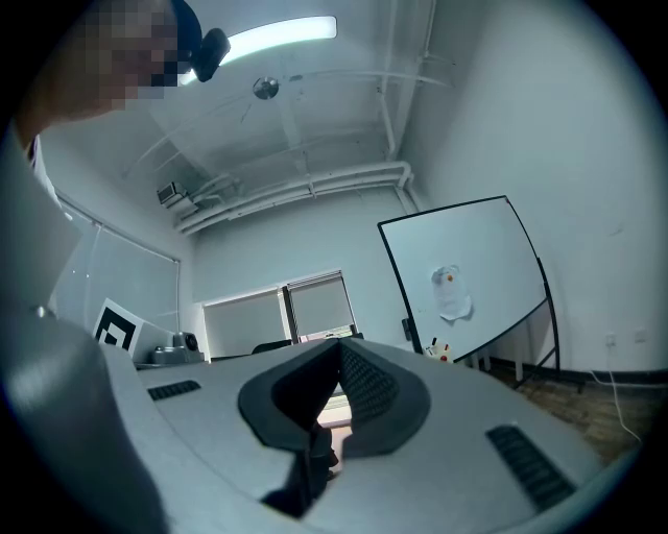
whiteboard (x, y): (470, 270)
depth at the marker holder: 2 feet
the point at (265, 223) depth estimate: 7 feet
